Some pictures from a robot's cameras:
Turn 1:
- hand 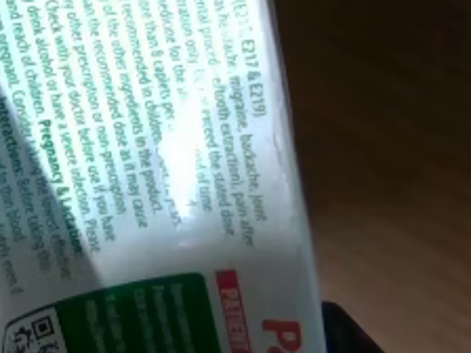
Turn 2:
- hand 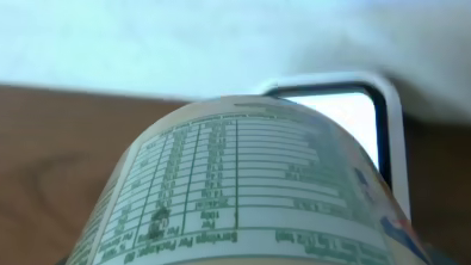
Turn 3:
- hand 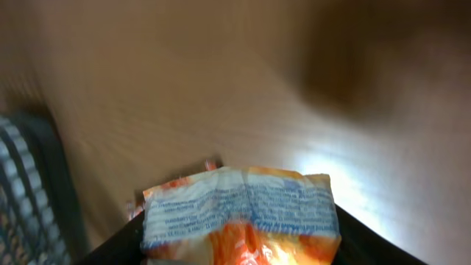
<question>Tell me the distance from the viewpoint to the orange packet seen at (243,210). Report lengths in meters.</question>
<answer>about 0.069 m</answer>
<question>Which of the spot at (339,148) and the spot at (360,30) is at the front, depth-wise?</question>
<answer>the spot at (360,30)</answer>
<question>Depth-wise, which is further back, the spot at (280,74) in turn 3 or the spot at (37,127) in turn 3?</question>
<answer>the spot at (37,127) in turn 3</answer>
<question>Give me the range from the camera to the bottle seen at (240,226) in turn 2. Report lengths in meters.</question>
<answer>about 0.054 m</answer>
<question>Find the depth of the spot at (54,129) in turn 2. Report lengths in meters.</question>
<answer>about 0.402 m</answer>
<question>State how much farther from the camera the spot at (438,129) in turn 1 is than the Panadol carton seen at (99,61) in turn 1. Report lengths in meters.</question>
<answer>about 0.066 m</answer>
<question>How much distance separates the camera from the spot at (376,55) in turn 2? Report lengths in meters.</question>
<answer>about 0.246 m</answer>
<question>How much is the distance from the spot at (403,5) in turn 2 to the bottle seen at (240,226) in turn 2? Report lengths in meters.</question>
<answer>about 0.196 m</answer>
